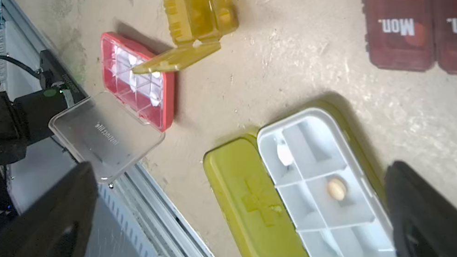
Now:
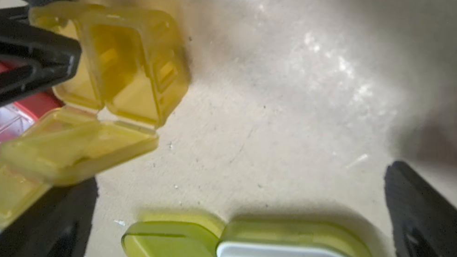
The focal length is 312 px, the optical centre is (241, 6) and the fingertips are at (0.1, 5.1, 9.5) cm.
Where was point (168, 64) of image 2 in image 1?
[225, 8]
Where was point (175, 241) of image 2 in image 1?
[234, 145]
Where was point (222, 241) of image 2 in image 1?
[259, 130]
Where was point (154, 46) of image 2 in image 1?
out of view
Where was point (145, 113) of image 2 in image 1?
[214, 34]
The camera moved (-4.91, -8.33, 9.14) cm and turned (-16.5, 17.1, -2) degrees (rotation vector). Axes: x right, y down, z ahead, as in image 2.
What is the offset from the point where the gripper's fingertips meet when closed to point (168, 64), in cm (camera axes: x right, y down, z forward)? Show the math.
Match in image 1: (225, 8)
Lens distortion: small
Corrected for the turn = (225, 8) rotated by (16.5, -17.1, 2) degrees = (125, -90)
Shift in y = -90 - 64 = -154 px
Pixels from centre = -90 - 6 = -96 px
Depth = (focal length × move down - pixels from centre × move ahead) / shift = (312 × (-8.33) - (-96) × 9.14) / (-154) = (-2598.96 - (-877.44)) / (-154) = -1721.52 / (-154) = 11.2 cm
Right of the camera = (x - centre x) × depth / focal length = (168 - 241) × 11.2 / 312 = -2.6 cm
Down from the camera = (y - centre y) × depth / focal length = (64 - 6) × 11.2 / 312 = 2.1 cm
Offset = (right, down, depth) - fingertips = (-2.6, 2.1, 11.2) - (0.1, 5.1, 9.5) = (-2.7, -3.0, 1.7) cm
Between the fingers? no
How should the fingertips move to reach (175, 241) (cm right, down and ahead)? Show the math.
Match in image 1: (234, 145)
Lens distortion: small
Corrected for the turn = (234, 145) rotated by (16.5, -17.1, 2) degrees = (138, 49)
Shift in y = 49 - 241 = -192 px
Pixels from centre = 49 - 6 = 43 px
Depth = (focal length × move down - pixels from centre × move ahead) / shift = (312 × (-8.33) - 43 × 9.14) / (-192) = (-2598.96 - 393.02) / (-192) = -2991.98 / (-192) = 15.6 cm
Right of the camera ≈ -3.3 cm
Down from the camera ≈ 11.0 cm
Offset = (right, down, depth) - fingertips = (-3.3, 11.0, 15.6) - (0.1, 5.1, 9.5) = (-3.4, 5.9, 6.1) cm
Between the fingers? no
